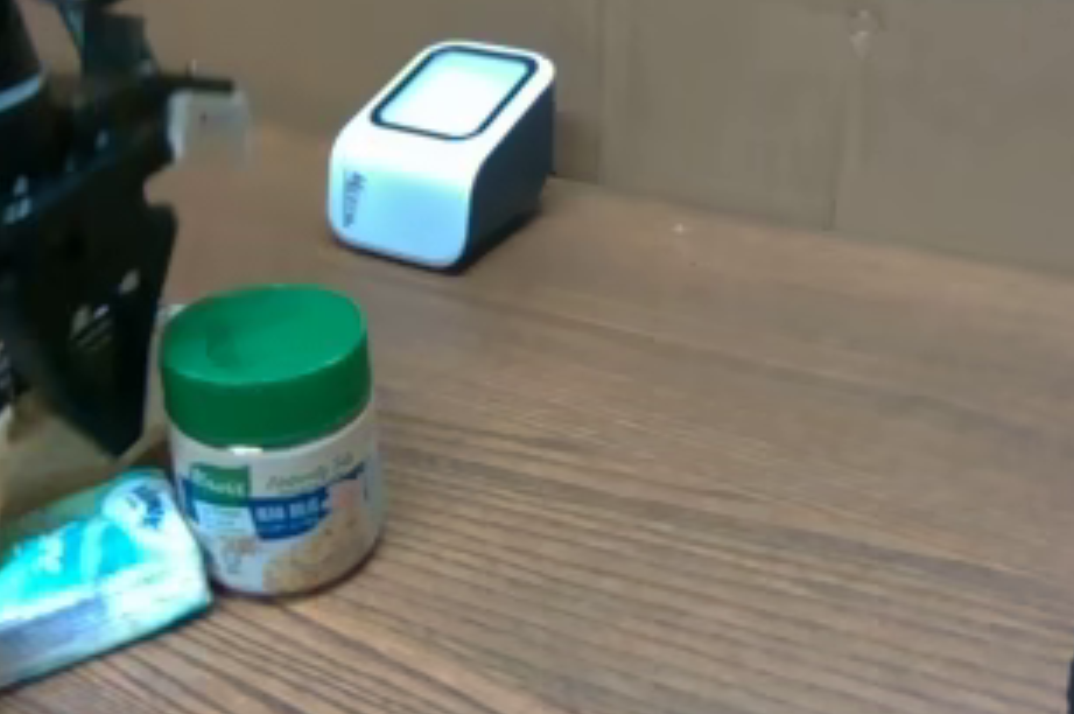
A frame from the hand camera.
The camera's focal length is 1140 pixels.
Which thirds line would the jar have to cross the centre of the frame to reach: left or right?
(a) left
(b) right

b

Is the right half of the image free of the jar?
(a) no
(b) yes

b

